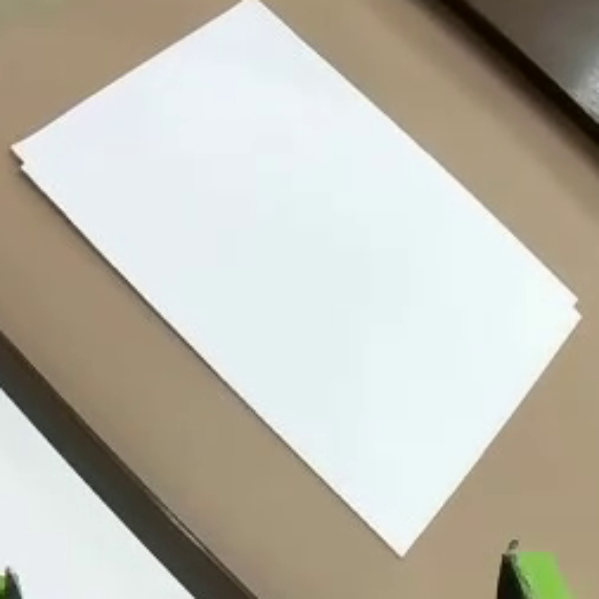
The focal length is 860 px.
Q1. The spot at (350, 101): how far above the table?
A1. 0.0 centimetres.

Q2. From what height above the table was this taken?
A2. 41.2 centimetres.

